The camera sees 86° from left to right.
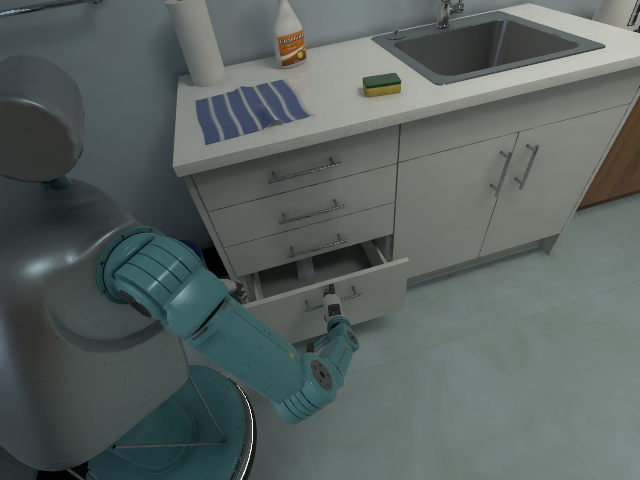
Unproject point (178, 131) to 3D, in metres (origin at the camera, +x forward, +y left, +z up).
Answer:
(0.915, 0.376, 0.288)

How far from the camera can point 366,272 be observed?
3.647 feet

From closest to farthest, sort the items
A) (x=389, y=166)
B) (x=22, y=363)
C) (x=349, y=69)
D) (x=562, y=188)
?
(x=22, y=363), (x=389, y=166), (x=349, y=69), (x=562, y=188)

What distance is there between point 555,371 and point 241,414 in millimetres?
1117

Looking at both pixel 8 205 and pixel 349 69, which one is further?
pixel 349 69

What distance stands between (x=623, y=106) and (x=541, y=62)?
1.233ft

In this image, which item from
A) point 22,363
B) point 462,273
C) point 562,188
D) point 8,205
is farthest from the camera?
point 462,273

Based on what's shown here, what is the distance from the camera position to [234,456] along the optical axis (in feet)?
3.084

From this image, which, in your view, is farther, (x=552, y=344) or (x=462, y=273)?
(x=462, y=273)

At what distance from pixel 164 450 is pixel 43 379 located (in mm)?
555

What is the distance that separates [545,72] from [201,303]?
1.039m

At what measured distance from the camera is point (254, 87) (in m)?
1.069

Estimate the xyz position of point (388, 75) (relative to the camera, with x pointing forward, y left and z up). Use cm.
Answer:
(94.4, -18.8, 45.1)

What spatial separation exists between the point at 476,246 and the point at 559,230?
41.5 centimetres

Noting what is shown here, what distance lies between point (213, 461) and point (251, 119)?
3.036 ft

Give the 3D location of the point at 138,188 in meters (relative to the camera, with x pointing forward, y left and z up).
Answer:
(1.468, 0.774, 0.220)

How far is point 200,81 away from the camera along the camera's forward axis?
111.1 cm

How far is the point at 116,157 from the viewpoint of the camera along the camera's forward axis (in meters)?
1.357

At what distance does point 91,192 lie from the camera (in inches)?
21.72

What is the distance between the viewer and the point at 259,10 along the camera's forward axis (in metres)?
1.158

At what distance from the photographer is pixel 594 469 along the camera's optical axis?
1045 mm

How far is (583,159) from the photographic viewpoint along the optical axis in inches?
48.05

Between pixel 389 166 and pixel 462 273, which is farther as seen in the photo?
pixel 462 273
